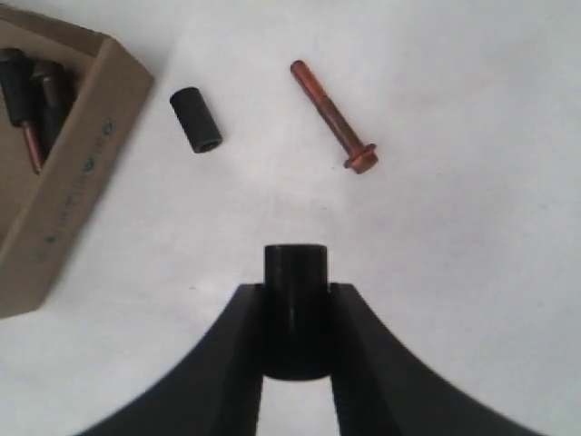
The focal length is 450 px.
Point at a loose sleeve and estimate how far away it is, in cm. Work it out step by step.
Location: (196, 120)
Endpoints: (180, 89), (211, 150)
Size in pixels = √((211 - 180)² + (150 - 89)²) = 68 px
Actual size ≈ 3.9 cm
Depth = focal length · actual size / size in pixels = 450 · 3.9 / 68 = 25.8 cm
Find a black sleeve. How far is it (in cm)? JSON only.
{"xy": [295, 313], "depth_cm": 10.7}
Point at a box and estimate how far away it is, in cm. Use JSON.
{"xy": [73, 191], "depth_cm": 24.9}
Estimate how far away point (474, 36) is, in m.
0.272
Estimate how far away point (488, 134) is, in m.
0.268
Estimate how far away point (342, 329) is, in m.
0.095
